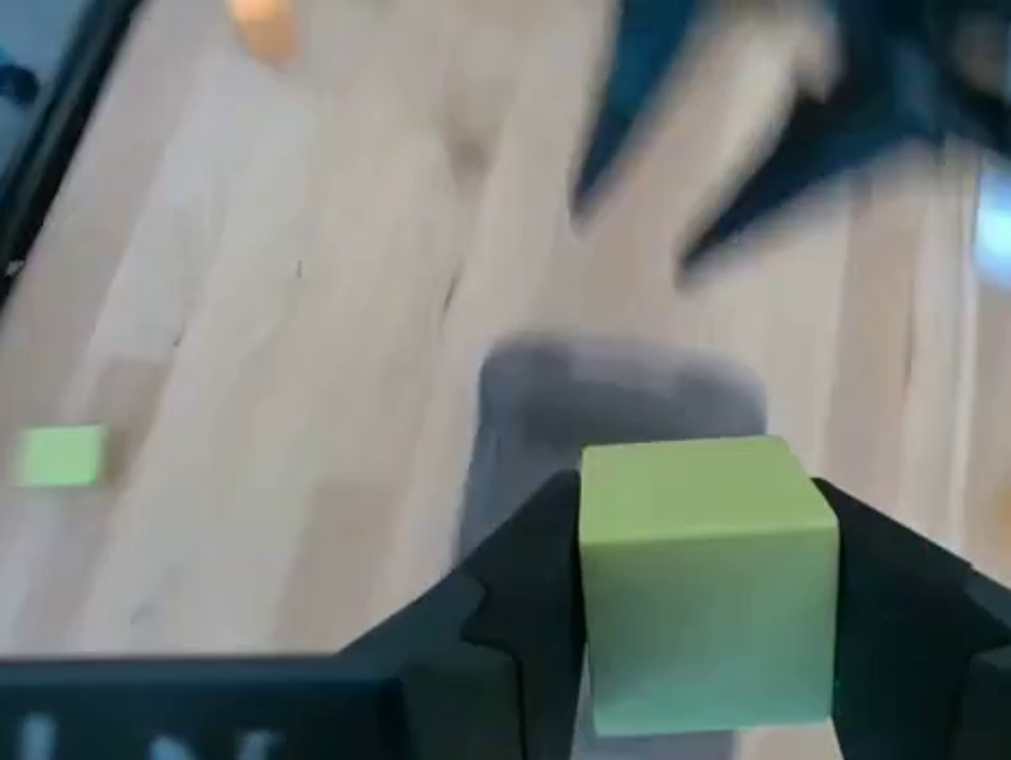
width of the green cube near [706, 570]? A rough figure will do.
~3 cm
